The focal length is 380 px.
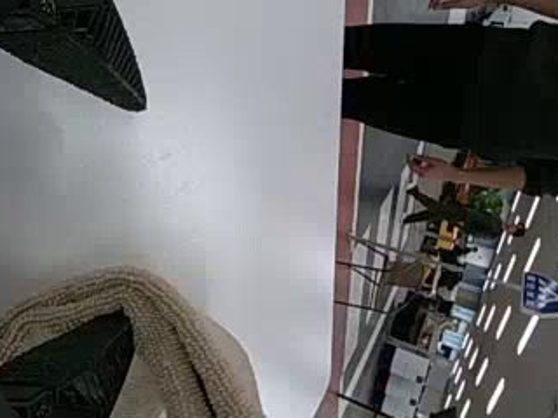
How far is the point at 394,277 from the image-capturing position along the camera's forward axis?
3.55m

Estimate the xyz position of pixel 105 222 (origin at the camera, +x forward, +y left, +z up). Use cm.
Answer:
(21.2, 9.5, -0.7)

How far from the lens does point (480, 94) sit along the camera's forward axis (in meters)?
0.98

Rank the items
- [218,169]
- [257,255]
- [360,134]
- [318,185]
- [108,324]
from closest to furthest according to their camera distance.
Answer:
[108,324], [218,169], [257,255], [318,185], [360,134]

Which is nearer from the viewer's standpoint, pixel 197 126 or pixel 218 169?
pixel 197 126

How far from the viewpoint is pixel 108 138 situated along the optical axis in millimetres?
200

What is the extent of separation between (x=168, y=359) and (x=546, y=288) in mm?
3612

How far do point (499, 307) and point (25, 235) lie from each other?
8.24 meters

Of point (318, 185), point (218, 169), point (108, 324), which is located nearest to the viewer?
point (108, 324)

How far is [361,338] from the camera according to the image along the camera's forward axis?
541.3 cm

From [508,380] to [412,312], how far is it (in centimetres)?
195.6

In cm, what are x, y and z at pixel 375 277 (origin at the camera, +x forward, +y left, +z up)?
(451.4, -117.1, -83.3)

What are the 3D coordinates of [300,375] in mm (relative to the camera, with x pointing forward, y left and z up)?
(611, -36, -271)

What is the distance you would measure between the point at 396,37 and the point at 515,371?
22.108 feet

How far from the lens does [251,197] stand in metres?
0.34

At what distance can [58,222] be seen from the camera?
18.8 cm

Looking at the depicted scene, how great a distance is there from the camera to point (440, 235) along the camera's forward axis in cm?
750.2

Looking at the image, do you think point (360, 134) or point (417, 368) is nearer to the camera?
point (360, 134)

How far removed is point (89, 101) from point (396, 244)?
6078 mm

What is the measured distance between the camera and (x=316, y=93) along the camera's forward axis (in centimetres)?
39.5

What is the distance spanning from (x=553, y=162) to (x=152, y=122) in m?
1.17

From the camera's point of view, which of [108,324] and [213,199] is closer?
[108,324]

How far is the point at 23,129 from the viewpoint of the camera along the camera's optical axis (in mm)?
164
